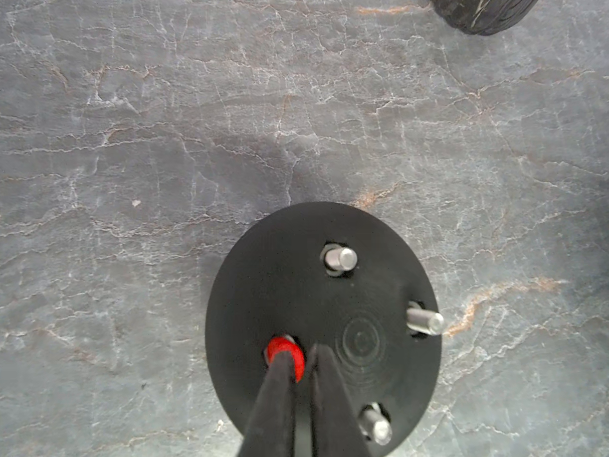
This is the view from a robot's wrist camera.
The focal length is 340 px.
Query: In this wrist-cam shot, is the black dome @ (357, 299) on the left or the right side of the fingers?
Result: Right
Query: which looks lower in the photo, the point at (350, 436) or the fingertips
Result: The point at (350, 436)
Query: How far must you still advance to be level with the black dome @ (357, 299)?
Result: 3.5cm
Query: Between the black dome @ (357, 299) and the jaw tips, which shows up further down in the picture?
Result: The jaw tips
